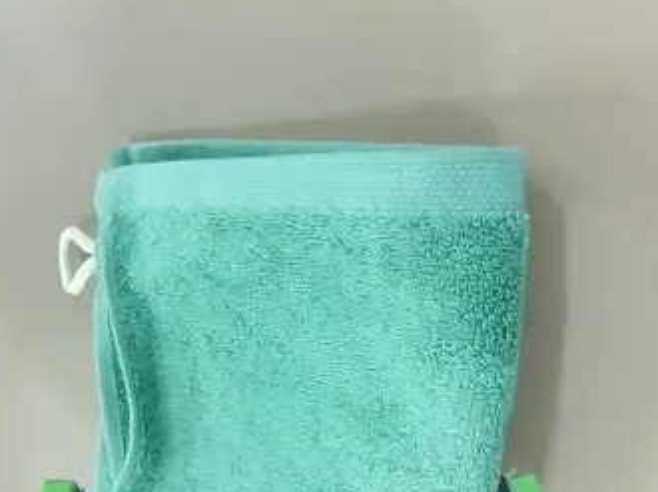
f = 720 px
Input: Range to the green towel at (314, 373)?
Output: 9.8 in.
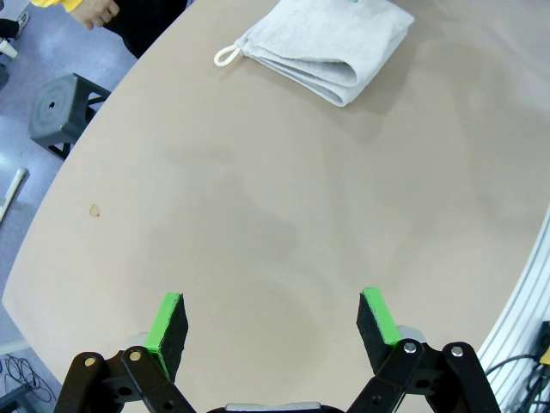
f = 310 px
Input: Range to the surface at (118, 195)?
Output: 14.3 in.
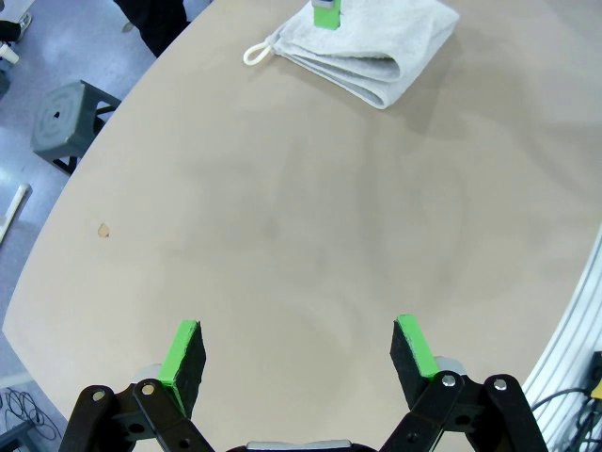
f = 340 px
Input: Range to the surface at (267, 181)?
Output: 13.9 in.
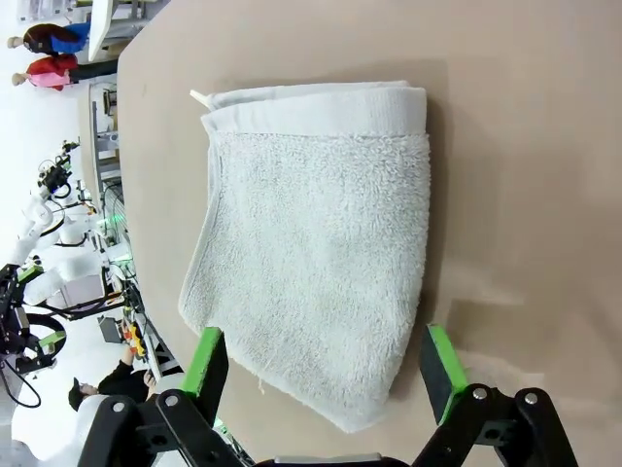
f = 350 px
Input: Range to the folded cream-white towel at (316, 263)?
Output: 7.1 in.
